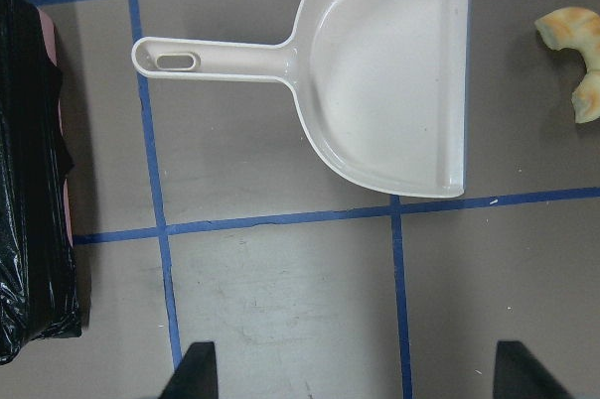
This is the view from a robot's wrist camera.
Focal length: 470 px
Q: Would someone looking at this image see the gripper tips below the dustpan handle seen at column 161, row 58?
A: Yes
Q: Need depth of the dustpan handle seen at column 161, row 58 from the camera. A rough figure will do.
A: 372 mm
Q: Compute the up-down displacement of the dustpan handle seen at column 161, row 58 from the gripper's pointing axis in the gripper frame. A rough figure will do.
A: Up by 132 mm
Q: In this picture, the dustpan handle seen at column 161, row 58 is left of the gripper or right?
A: Left
